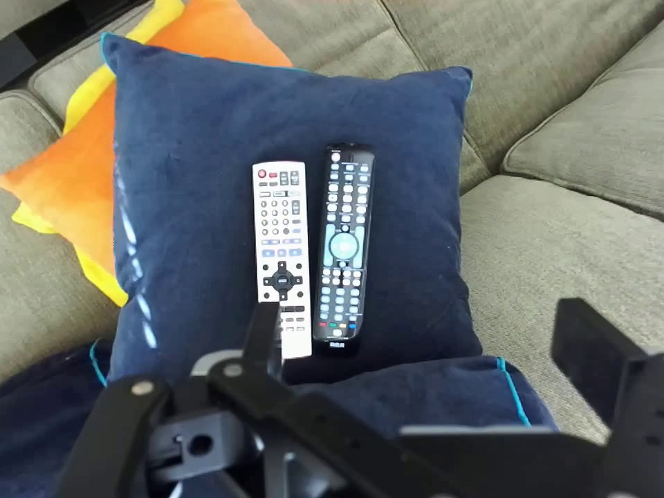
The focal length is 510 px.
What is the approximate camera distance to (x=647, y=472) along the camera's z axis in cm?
7.5

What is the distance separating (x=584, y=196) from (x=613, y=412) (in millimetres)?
687

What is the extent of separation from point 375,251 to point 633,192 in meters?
0.425

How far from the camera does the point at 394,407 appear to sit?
0.403m

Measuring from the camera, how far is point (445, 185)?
0.543m

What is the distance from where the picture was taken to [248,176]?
495 mm

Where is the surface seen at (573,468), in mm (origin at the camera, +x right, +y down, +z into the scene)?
(41, 37, 87)

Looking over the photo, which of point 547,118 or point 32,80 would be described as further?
point 547,118

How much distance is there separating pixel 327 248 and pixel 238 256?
0.288ft

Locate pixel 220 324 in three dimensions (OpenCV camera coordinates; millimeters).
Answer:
(-110, 75, 500)

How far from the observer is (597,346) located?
0.446 ft

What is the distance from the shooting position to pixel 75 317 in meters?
0.742

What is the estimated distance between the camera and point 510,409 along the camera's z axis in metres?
0.379

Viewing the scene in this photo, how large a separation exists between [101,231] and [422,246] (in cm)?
38.4

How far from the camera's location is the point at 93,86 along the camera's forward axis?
677 mm

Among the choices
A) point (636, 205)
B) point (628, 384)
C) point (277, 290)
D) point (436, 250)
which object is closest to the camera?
point (628, 384)

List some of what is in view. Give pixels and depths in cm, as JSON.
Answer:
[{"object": "silver remote", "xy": [281, 228], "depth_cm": 48.3}, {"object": "navy pillow", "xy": [190, 173], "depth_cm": 49.6}, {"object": "black remote", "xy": [344, 277], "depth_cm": 48.1}]

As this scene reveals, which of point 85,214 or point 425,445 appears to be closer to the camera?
point 425,445
